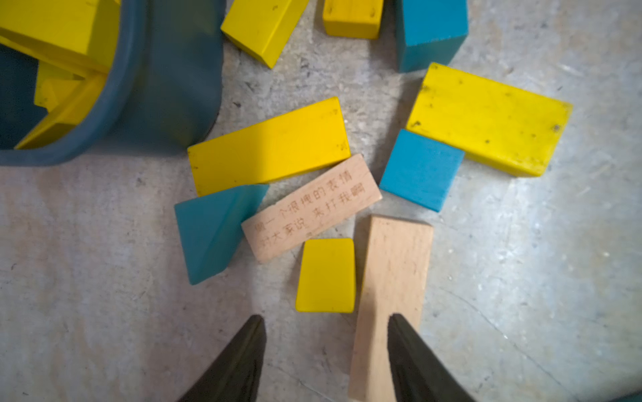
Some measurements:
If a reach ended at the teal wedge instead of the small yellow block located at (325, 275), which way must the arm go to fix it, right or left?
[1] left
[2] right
2
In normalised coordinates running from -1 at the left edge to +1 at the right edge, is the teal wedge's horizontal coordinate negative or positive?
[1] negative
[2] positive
1
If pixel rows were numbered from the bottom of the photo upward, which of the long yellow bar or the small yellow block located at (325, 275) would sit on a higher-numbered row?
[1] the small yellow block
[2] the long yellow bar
2
